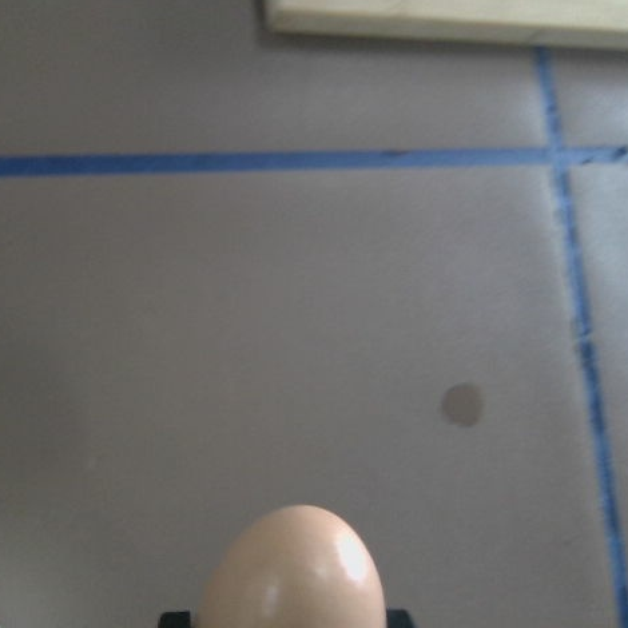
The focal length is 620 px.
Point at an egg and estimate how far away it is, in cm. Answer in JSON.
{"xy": [298, 571], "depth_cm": 14.9}
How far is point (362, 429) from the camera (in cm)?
29.8
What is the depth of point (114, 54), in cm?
30.3
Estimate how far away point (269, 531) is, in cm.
16.1
